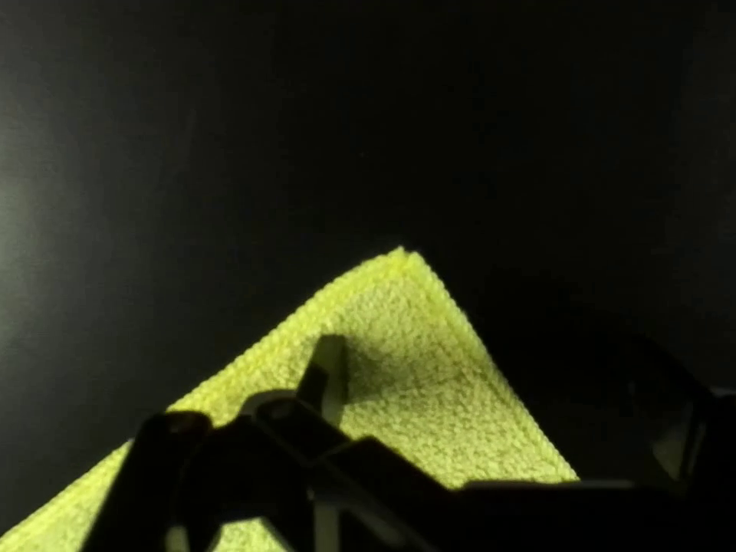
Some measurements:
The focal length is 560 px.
- nearer the camera? the spot at (51, 419) or the spot at (693, 443)
Tell me briefly.
- The spot at (693, 443) is the nearer one.
- Checking: how far is the spot at (311, 166) from the spot at (36, 473)? Tell me briefly.
- They're about 123 millimetres apart.
- Determine the distance from the spot at (51, 419) to the spot at (693, 443). Tell me briefly.
- 171 millimetres or so.
- What distance separates the spot at (18, 430) from the camera? Tell me briefly.
- Looks like 165 millimetres.
- camera to the spot at (36, 473) distance pls
Tell me briefly.
- Somewhere near 169 millimetres.
- distance camera the spot at (474, 98)
Tell me briefly.
- It's 148 millimetres away.
- How far does the camera sit from the spot at (133, 316)? Tell me briefly.
- Roughly 158 millimetres from the viewpoint.
